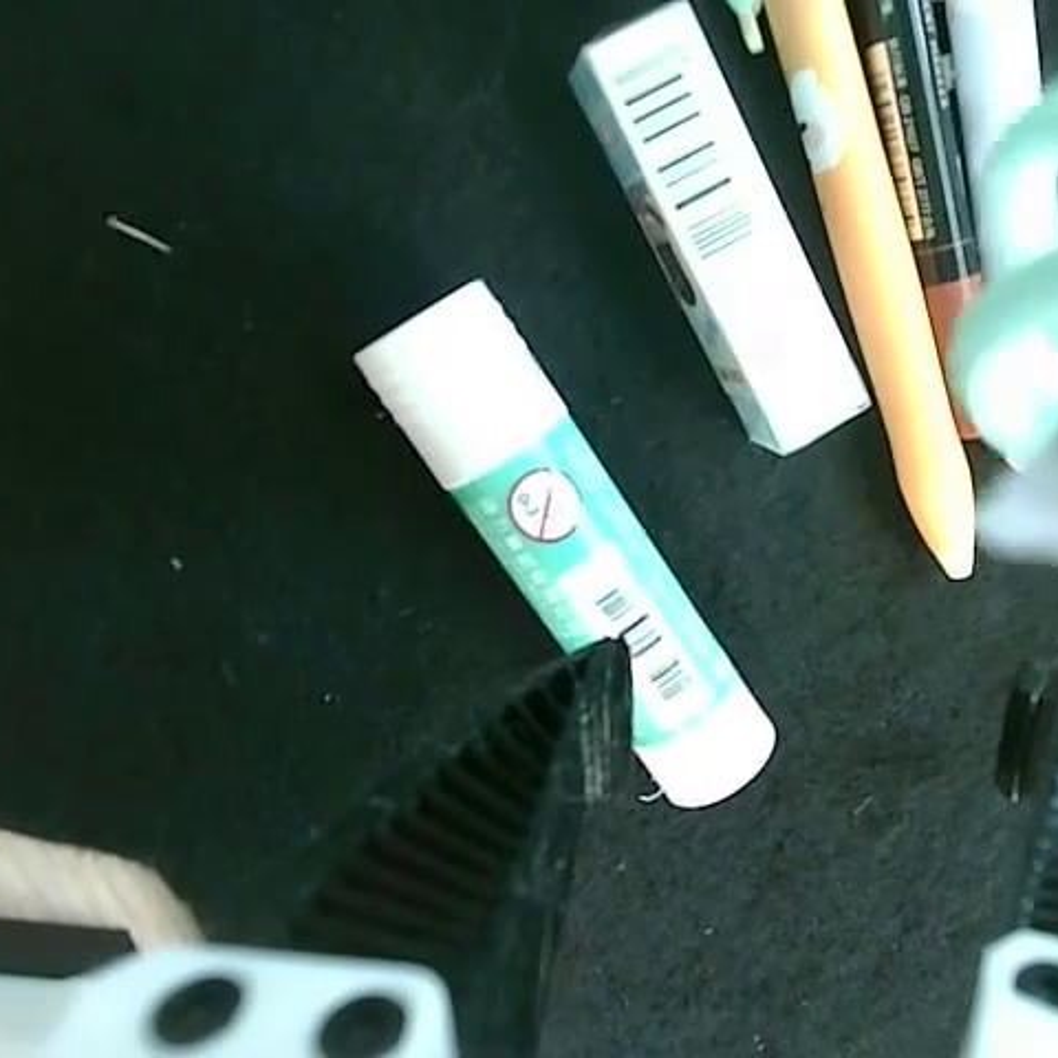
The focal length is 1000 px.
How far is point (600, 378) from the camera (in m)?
0.16
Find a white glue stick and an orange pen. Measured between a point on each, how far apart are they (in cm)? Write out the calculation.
White glue stick: at (457, 380), depth ≈ 14.1 cm
Orange pen: at (845, 155), depth ≈ 15.2 cm
Difference across the image ≈ 6.7 cm
Depth difference = 15.2 − 14.1 = 1.1 cm
Distance = √(difference across the image² + depth difference²) = √(6.7² + 1.1²) = 6.8 cm
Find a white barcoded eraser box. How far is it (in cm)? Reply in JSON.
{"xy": [649, 82], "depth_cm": 13.7}
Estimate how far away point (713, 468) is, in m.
0.17
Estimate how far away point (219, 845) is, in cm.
15.3
